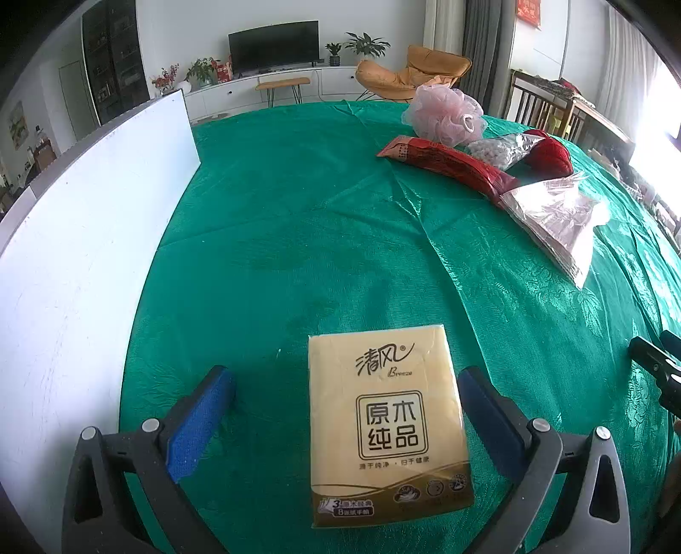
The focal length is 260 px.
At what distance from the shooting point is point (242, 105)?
195.8 centimetres

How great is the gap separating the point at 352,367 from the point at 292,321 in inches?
2.03

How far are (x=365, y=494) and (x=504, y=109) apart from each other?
2758 mm

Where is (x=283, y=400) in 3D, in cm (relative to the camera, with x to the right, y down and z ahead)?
(-2.6, 4.6, 10.6)

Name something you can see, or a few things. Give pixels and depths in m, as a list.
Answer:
- red packet (451, 164): 0.194 m
- yellow tissue pack (385, 422): 0.075 m

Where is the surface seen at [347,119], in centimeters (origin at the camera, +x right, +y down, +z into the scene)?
(0.5, -24.7, 31.3)

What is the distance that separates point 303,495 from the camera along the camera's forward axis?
0.268ft

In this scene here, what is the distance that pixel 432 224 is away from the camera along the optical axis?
0.567 ft

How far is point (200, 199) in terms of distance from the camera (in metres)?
0.198

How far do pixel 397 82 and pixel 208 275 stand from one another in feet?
6.761

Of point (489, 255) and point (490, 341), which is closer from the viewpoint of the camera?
point (490, 341)

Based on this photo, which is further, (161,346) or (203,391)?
(161,346)

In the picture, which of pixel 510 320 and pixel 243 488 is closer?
pixel 243 488

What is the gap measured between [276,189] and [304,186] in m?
0.023

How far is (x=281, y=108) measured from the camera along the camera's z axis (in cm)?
35.9

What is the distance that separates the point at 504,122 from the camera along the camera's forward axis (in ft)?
1.317

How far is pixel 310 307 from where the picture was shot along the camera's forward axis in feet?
0.438

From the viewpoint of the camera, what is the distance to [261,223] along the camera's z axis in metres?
0.174
